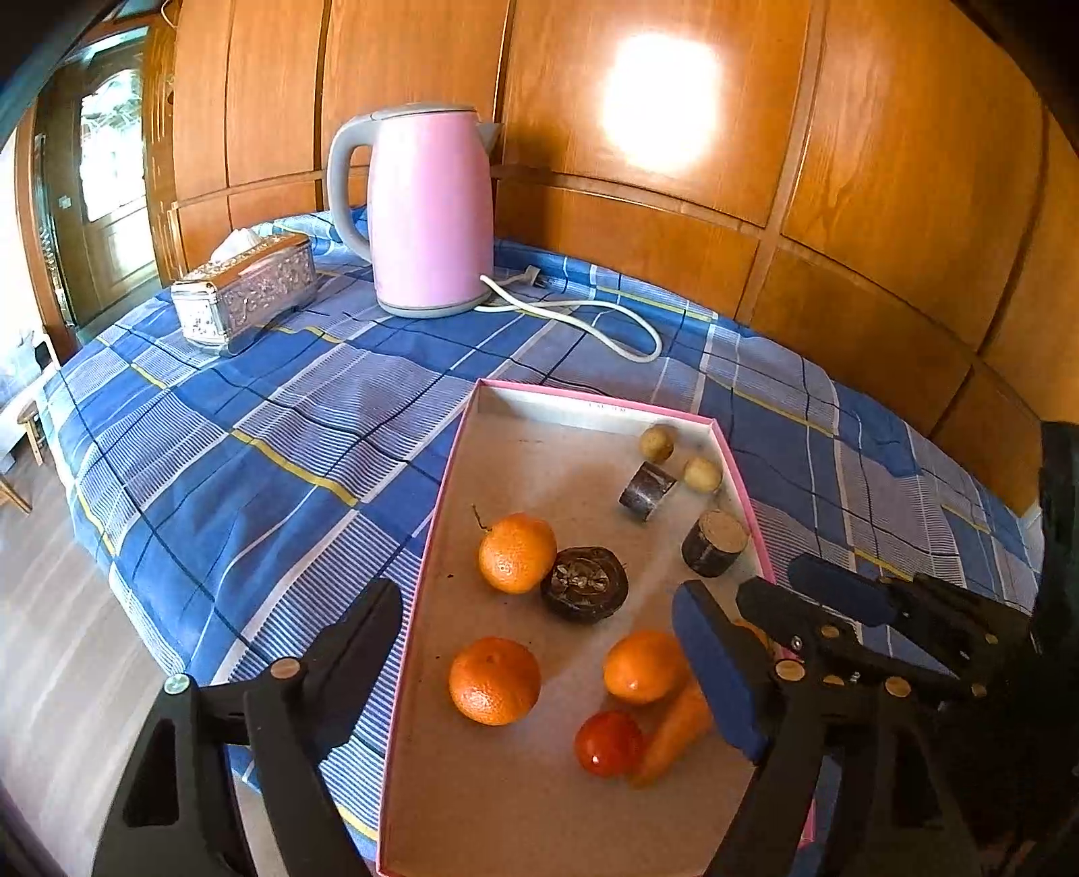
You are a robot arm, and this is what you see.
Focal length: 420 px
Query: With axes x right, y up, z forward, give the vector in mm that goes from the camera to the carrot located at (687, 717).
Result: [66, -108, 148]
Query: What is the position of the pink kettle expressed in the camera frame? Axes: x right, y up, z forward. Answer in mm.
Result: [-110, 229, 375]
